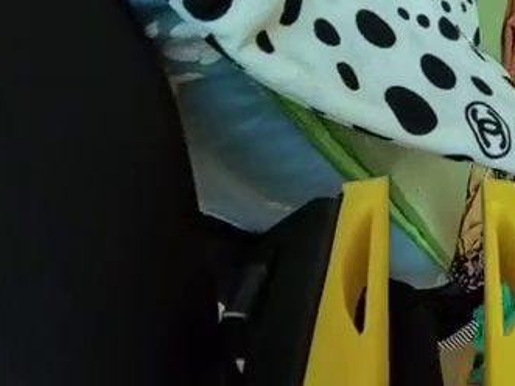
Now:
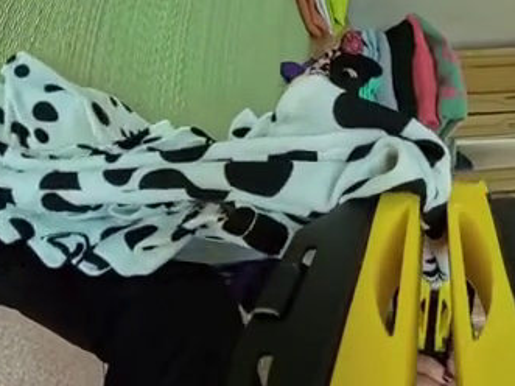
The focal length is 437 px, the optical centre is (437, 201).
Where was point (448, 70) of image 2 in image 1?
out of view
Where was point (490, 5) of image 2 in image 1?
out of view
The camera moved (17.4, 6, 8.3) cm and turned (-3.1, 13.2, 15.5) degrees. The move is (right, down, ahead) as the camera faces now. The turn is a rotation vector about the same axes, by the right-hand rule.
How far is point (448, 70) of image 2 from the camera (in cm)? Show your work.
Same point in image 1: out of view, so can't triangulate
Depth by eye ≈ 178.0 cm
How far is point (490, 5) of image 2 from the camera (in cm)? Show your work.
Same point in image 1: out of view, so can't triangulate
Depth by eye ≈ 203.9 cm
